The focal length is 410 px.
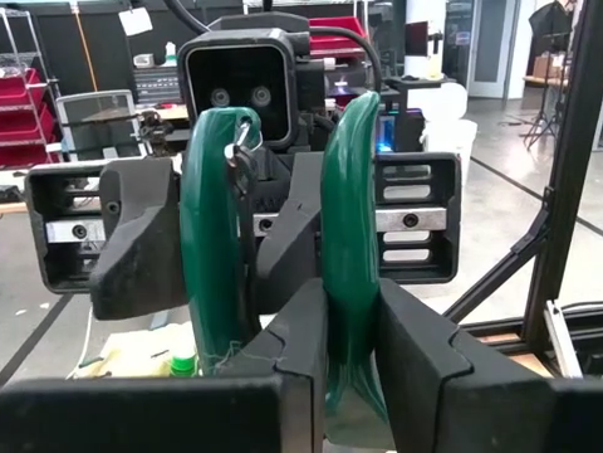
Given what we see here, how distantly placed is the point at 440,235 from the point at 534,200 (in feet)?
12.511

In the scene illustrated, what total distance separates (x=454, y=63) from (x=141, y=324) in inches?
207.79

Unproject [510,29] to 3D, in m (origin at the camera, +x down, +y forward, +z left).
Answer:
(-2.612, 5.293, -2.779)

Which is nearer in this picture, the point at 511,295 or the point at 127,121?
the point at 511,295

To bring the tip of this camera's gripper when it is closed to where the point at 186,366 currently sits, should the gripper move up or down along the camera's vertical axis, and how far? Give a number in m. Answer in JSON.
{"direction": "down", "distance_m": 0.162}

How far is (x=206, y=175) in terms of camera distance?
99mm

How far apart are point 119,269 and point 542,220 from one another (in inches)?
24.28

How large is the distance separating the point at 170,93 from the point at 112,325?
7.874 feet

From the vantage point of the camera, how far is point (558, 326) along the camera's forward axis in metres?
0.621

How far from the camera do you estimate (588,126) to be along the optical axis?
519mm

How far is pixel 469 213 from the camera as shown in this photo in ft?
10.711

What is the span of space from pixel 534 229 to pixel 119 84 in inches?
164.31

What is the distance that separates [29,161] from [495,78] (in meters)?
5.647

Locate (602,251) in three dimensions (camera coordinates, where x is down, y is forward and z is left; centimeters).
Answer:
(16.3, 262.2, -200.4)

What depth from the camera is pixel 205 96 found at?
0.185m

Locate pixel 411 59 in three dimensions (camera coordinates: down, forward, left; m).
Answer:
(-1.488, 3.606, -0.984)

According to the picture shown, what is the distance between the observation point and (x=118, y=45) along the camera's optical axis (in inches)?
152.75

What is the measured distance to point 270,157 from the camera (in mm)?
185

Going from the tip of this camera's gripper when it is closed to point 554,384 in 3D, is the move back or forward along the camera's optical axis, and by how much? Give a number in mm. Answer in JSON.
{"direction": "back", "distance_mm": 74}

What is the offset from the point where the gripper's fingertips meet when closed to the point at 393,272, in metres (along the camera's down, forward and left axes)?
(0.001, 0.073, -0.028)

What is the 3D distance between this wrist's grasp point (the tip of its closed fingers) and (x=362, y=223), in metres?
0.026

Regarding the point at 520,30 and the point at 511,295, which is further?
the point at 520,30

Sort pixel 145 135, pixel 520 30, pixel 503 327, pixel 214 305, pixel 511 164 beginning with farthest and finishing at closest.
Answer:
pixel 520 30, pixel 511 164, pixel 145 135, pixel 503 327, pixel 214 305

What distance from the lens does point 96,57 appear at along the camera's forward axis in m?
3.873

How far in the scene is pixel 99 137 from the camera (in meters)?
2.757

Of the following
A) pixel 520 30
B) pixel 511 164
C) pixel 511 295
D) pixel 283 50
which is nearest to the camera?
pixel 283 50

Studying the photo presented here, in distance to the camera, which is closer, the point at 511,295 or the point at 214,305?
the point at 214,305
